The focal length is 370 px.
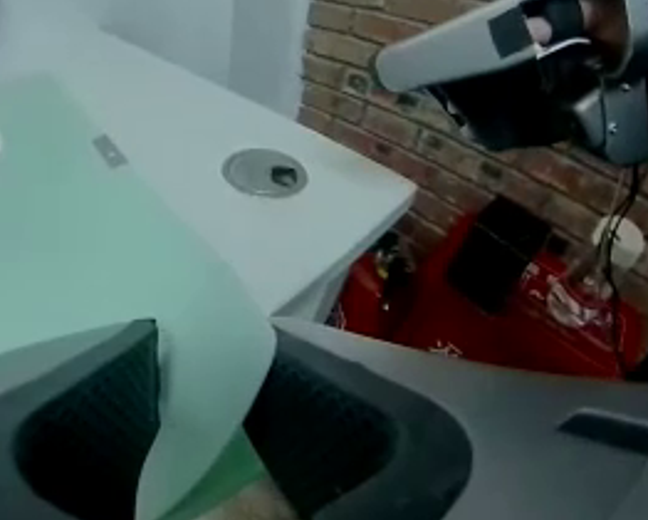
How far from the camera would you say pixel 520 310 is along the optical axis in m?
0.506

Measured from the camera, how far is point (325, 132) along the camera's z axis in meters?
0.804

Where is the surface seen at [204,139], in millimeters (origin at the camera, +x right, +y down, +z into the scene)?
(-100, -100, 297)

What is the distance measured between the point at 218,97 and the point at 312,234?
0.704ft

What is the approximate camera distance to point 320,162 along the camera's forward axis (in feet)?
1.023

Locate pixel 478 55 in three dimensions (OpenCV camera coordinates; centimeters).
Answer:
(7.6, -8.7, 15.9)

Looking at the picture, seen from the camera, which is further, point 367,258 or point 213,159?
point 367,258

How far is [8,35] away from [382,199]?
589mm

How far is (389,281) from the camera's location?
729 millimetres

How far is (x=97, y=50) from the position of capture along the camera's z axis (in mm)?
401

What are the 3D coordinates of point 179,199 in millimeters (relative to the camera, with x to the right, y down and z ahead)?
(-96, -38, 239)

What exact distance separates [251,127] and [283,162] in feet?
0.201

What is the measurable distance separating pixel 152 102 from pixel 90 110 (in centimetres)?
6.6

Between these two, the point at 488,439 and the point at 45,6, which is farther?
the point at 45,6

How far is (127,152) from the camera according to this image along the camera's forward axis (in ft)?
0.850

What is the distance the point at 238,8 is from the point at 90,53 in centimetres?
28.6

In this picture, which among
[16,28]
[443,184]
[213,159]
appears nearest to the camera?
[213,159]

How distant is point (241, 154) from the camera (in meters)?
0.294

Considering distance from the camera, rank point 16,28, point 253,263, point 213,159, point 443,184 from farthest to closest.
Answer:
point 443,184, point 16,28, point 213,159, point 253,263

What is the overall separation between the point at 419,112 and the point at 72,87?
579 mm

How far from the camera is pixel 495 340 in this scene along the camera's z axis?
0.553m

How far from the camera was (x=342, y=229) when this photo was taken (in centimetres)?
26.0

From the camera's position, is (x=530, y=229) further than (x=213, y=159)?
Yes
